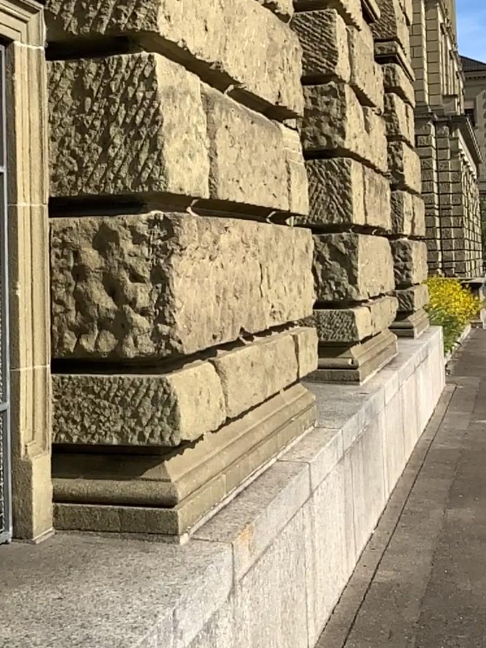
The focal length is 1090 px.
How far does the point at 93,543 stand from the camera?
3.24m

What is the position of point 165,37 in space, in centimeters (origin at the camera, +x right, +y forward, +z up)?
(-25, 351, 94)

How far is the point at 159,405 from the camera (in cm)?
339

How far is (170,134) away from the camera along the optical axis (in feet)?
11.4

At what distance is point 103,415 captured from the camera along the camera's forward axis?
134 inches

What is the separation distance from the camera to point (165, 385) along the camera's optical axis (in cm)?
339

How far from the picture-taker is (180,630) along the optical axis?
2.77 metres

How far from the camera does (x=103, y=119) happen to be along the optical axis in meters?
3.37

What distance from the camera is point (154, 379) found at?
3.37 metres

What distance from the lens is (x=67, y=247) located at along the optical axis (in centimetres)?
334
